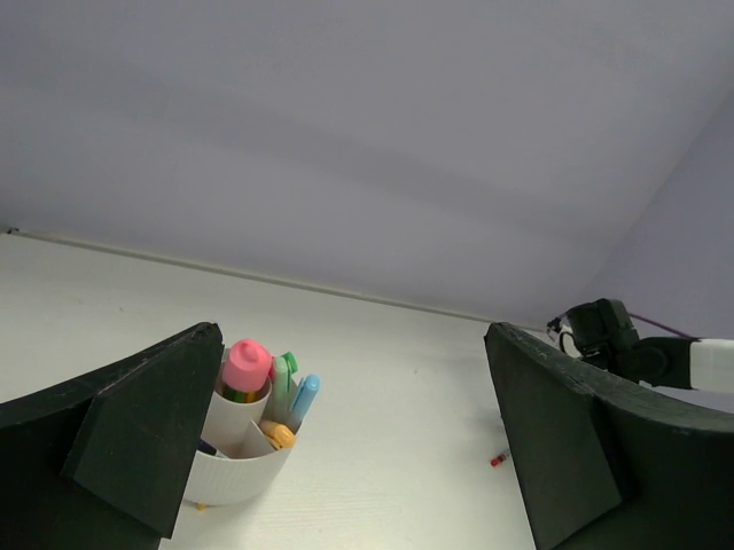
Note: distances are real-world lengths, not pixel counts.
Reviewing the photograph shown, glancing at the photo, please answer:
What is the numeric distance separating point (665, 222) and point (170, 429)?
1.095 metres

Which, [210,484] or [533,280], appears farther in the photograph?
[533,280]

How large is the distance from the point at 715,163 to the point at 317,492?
37.79 inches

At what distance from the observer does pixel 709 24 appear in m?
0.813

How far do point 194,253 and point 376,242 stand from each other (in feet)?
1.119

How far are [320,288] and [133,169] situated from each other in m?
0.390

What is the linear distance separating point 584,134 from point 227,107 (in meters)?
0.668

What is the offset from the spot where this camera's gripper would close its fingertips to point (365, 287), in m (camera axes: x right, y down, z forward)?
(-0.004, -0.005, 0.796)

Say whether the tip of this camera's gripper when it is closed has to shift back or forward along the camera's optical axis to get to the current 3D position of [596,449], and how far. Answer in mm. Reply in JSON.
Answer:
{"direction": "back", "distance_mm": 71}

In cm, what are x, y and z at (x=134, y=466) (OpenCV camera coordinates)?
(-5.2, 4.1, 9.7)

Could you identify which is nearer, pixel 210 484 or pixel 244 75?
pixel 210 484

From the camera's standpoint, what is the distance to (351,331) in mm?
786

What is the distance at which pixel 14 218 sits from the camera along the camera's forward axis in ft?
2.269

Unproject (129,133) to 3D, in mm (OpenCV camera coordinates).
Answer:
(-363, -223, 670)

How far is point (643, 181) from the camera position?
979 millimetres

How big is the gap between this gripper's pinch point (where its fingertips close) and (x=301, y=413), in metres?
0.330

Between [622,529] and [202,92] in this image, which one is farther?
[202,92]

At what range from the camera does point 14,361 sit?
1.589 feet

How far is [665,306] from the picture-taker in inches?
36.33

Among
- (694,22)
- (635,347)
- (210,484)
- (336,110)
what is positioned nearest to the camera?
(210,484)

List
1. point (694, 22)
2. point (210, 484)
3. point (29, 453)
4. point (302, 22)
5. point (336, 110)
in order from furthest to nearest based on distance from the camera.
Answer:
point (694, 22), point (336, 110), point (302, 22), point (210, 484), point (29, 453)

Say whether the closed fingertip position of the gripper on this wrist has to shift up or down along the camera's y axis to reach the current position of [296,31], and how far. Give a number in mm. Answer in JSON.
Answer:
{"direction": "up", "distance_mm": 384}

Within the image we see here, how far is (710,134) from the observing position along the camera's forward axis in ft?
2.954

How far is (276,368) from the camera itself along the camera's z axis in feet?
1.481

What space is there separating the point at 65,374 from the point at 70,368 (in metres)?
0.011

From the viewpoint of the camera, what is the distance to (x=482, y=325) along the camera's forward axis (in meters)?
1.000

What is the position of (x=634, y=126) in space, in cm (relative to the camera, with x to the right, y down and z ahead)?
(53.2, -31.2, 89.3)
